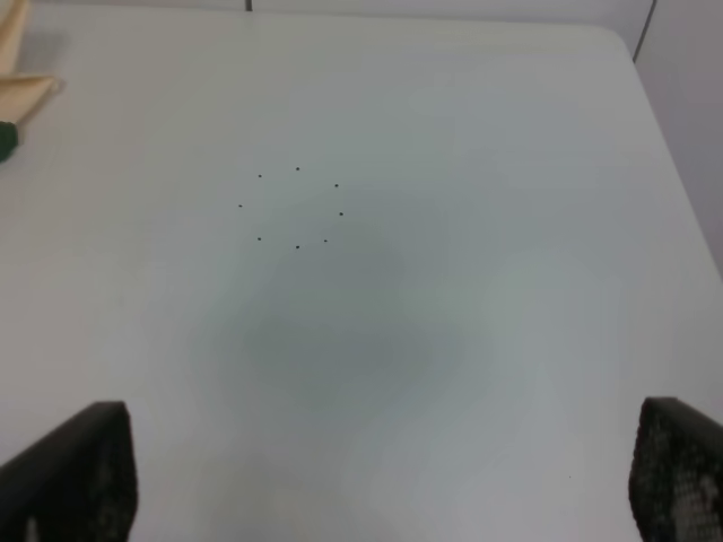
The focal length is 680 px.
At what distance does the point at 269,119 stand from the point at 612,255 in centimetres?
29.6

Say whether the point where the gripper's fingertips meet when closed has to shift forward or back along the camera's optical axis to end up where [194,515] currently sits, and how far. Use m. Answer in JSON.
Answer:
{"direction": "forward", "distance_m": 0.232}

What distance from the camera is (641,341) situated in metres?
0.427

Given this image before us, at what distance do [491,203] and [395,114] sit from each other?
13.0 cm

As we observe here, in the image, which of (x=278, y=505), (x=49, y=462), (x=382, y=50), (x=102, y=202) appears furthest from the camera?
(x=382, y=50)

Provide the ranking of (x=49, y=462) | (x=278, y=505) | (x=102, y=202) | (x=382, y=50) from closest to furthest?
1. (x=49, y=462)
2. (x=278, y=505)
3. (x=102, y=202)
4. (x=382, y=50)

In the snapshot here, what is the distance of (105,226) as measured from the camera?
48.5 cm

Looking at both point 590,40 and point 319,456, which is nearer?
point 319,456

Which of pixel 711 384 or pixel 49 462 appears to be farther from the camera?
pixel 711 384

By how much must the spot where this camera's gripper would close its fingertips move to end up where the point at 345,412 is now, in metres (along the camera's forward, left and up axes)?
(0.273, 0.013, -0.049)

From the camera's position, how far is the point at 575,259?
1.550 ft

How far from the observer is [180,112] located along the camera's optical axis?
584mm

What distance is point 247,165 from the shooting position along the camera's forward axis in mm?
536

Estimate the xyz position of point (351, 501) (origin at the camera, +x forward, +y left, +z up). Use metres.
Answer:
(0.359, 0.004, -0.119)

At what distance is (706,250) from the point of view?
1.570 feet

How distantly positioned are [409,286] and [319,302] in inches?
2.43

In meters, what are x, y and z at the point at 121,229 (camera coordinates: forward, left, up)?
(0.484, 0.168, 0.032)

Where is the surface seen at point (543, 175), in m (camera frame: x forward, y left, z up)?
(0.528, -0.143, 0.077)

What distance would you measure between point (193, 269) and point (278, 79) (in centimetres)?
23.6

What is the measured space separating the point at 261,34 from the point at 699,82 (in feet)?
1.400

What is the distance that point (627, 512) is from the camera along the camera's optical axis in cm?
35.4

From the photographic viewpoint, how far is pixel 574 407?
0.398 metres

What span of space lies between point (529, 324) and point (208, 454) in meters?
0.212

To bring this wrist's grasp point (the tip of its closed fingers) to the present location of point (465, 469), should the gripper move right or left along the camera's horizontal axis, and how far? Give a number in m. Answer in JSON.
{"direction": "right", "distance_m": 0.054}

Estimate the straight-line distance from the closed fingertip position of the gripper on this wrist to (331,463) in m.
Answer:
0.263

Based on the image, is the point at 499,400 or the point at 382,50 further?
the point at 382,50

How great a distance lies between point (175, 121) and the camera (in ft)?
1.887
